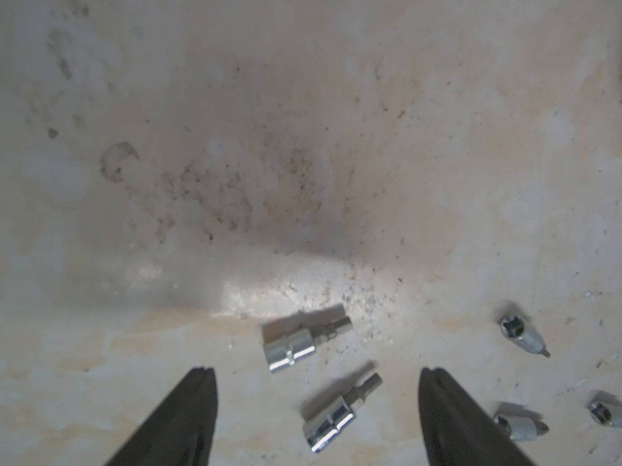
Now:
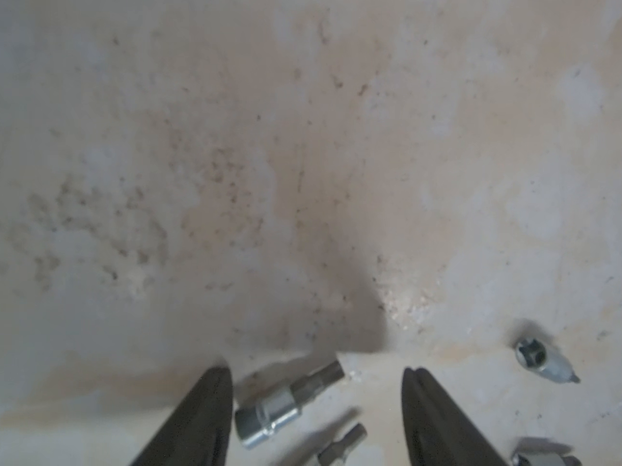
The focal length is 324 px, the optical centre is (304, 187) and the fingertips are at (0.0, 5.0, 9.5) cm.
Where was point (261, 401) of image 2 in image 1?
[288, 336]
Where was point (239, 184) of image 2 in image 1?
[307, 176]
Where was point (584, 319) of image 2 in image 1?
[555, 305]
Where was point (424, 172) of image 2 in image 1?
[440, 178]
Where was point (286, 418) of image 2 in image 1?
[305, 352]
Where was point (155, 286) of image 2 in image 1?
[238, 248]
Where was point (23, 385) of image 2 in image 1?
[132, 316]
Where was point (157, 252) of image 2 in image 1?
[243, 222]
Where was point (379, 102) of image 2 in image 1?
[412, 123]
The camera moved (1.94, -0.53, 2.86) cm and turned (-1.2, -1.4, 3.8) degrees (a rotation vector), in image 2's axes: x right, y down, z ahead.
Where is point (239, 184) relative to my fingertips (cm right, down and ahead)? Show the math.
In image 1: (307, 176)
Lens distortion: small
Corrected for the turn = (307, 176) rotated by (1.2, 1.4, -3.8) degrees = (314, 169)
Parallax in x = 314 - 239 = 75 px
Pixels from centre = 314 - 304 = 10 px
Depth = (focal length * move right - pixels from centre * move ahead) / parallax = (324 * 1.94 - 10 * 2.86) / 75 = (628.56 - 28.6) / 75 = 599.96 / 75 = 8.0 cm
Right of the camera = (x - centre x) * depth / focal length = (239 - 304) * 8.0 / 324 = -1.6 cm
Down from the camera = (y - centre y) * depth / focal length = (184 - 187) * 8.0 / 324 = -0.1 cm
From the fingertips = (right, down, depth) - fingertips = (-1.6, -0.1, 8.0) - (0.0, 5.0, 9.5) = (-1.6, -5.1, -1.5) cm
Between the fingers? no
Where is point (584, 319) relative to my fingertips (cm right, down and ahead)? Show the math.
In image 1: (555, 305)
Lens distortion: small
Corrected for the turn = (555, 305) rotated by (1.2, 1.4, -3.8) degrees = (573, 282)
Parallax in y = 282 - 319 = -37 px
Pixels from centre = 282 - 187 = 95 px
Depth = (focal length * move down - pixels from centre * move ahead) / parallax = (324 * (-0.53) - 95 * 2.86) / (-37) = (-171.72 - 271.7) / (-37) = -443.42 / (-37) = 12.0 cm
Right of the camera: about 10.4 cm
Down from the camera: about 4.5 cm
From the fingertips = (right, down, depth) - fingertips = (10.4, 4.5, 12.0) - (0.0, 5.0, 9.5) = (10.4, -0.5, 2.5) cm
Between the fingers? no
